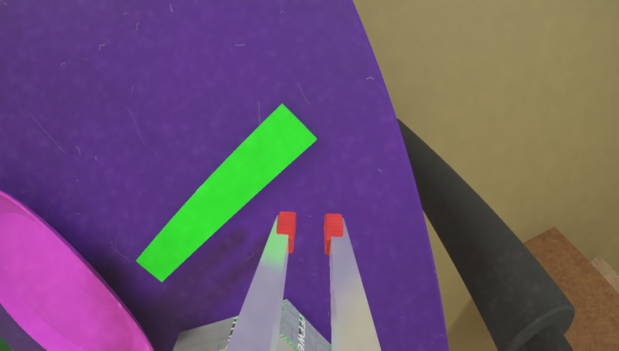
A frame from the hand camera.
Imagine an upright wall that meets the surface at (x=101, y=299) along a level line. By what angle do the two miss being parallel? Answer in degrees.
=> 90°
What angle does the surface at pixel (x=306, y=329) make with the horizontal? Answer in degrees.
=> 90°
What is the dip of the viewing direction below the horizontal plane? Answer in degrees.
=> 66°
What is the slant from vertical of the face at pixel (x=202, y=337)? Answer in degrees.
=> 0°
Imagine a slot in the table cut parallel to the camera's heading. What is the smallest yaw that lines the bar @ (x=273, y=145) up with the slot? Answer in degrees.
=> 44°
